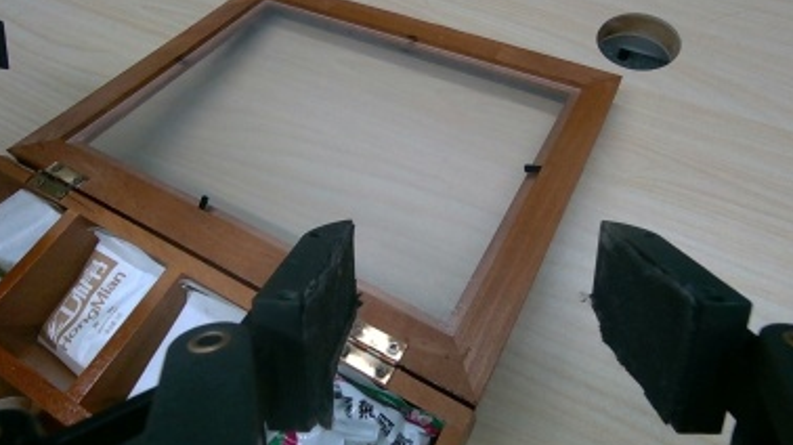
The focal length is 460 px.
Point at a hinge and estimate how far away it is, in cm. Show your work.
Position in the image: (57, 179)
Edges: (47, 196), (65, 165)
Apparent span = √((65 - 47)² + (196 - 165)²) = 36 px
Actual span ≈ 1.7 cm
Depth = focal length × actual span / apparent span = 460 × 1.7 / 36 = 21.7 cm
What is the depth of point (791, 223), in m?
0.221
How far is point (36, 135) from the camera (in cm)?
23.1
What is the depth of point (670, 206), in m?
0.231
